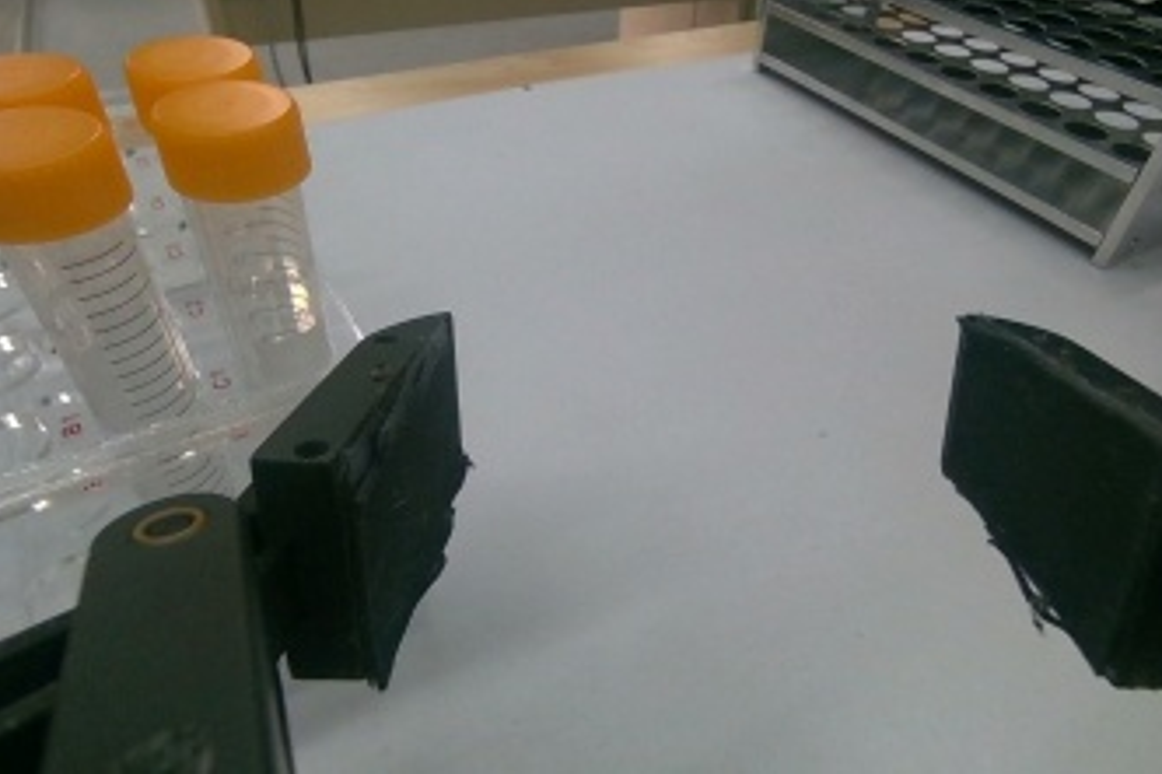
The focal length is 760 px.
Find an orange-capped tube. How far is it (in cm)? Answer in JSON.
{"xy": [176, 64], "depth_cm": 12.4}
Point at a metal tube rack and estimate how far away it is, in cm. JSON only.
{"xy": [1107, 113], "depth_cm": 32.7}
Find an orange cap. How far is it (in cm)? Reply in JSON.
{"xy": [26, 162], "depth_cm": 9.9}
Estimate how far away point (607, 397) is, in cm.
24.7
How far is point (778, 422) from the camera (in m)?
0.24
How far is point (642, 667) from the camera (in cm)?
17.9
